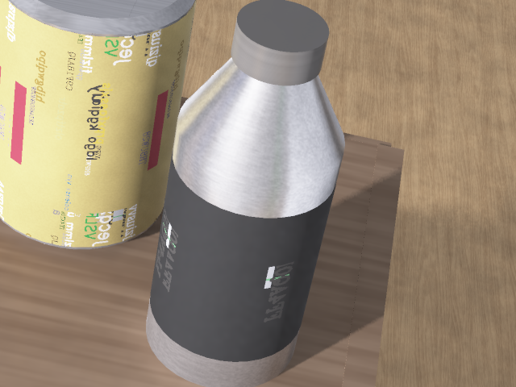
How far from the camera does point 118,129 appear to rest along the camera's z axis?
54.0cm

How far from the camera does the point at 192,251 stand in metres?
0.500

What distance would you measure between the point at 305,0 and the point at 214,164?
98.72 inches

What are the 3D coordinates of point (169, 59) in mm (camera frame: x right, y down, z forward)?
(-32, -49, 534)

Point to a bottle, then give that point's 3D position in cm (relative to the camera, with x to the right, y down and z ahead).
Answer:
(247,204), at (-0.4, 0.4, 47.9)

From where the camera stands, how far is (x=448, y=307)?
2.319 m

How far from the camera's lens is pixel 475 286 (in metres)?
2.368

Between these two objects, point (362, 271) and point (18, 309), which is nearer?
point (18, 309)

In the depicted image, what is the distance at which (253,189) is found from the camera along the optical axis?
475 mm

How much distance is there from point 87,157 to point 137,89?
0.112ft

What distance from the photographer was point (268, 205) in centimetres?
47.9

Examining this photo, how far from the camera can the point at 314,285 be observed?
0.586 meters

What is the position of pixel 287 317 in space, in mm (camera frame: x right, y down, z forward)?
(11, 44, 523)

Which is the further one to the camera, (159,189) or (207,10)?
(207,10)

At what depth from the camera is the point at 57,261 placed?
0.573 metres

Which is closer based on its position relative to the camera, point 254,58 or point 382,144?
point 254,58

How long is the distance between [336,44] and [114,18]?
7.722 feet

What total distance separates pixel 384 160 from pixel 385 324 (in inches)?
64.25
